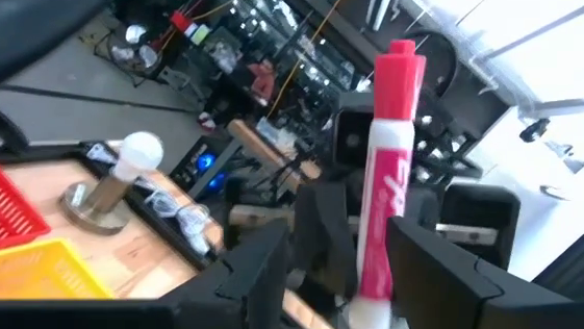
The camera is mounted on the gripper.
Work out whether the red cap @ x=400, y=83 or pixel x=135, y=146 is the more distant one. Pixel x=135, y=146
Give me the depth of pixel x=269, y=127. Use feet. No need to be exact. 7 feet
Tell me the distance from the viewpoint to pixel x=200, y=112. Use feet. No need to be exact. 16 feet
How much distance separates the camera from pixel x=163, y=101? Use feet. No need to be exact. 14 feet
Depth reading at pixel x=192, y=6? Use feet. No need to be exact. 14 feet
